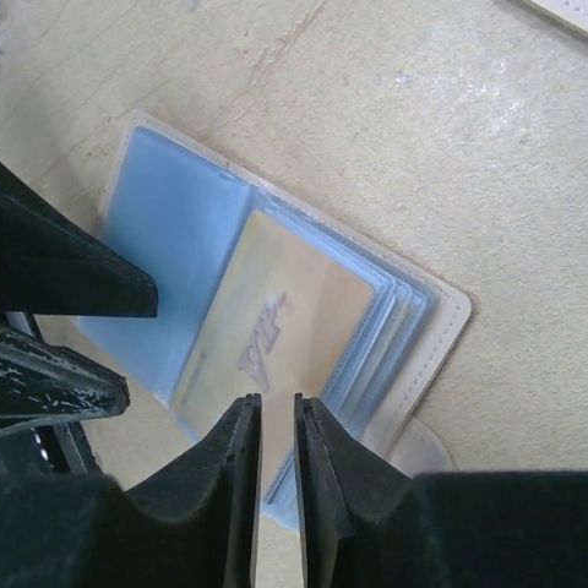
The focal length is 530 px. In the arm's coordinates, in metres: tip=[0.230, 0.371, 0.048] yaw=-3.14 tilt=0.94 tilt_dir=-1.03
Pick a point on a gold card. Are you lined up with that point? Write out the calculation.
Gold card: at (292, 299)
Going straight down, the gripper lands at: (343, 410)
Offset right in the image ≈ -0.010 m
Offset up in the image ≈ 0.037 m
Image right, in the arm's axes = (cos(yaw), sin(yaw)) = (cos(-3.14), sin(-3.14)) = (-1.000, -0.002)
Image up, in the arm's axes = (-sin(yaw), cos(yaw)) = (0.002, -1.000)
Move = offset right · image right + offset up · image up = -0.010 · (-1.000, -0.002) + 0.037 · (0.002, -1.000) = (0.010, -0.037) m
Goal = tip + move = (0.230, 0.371) + (0.010, -0.037) = (0.240, 0.334) m
Length of the move = √(0.010² + (-0.037)²) = 0.038 m
Lined up (within 0.02 m)? 0.038 ≥ 0.02, so no
